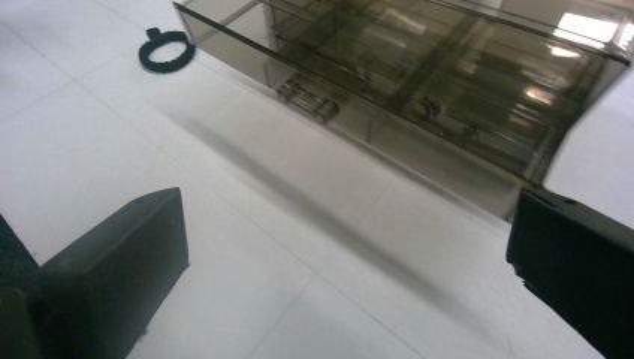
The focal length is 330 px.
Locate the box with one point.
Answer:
(417,83)

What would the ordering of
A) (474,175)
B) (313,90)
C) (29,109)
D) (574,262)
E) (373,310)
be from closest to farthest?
(574,262), (474,175), (313,90), (373,310), (29,109)

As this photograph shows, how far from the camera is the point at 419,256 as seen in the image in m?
0.205

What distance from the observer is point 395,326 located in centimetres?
18.3

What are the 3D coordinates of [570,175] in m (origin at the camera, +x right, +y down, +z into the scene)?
(0.185, -0.002, 0.234)

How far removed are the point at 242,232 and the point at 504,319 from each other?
0.545ft

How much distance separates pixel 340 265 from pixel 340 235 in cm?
2.0

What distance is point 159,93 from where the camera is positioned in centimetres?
29.9

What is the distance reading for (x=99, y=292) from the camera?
0.057m

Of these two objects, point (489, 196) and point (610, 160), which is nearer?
point (489, 196)

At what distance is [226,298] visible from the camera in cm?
19.5

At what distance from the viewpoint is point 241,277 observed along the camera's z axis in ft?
0.662

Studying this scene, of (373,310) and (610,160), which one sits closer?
(373,310)

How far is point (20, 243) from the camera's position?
22.0cm

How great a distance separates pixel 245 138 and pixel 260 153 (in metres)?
0.021

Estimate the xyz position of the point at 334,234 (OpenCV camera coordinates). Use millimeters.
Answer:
(12, 37, 216)

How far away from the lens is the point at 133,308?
6.6 cm

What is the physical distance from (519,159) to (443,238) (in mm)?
71
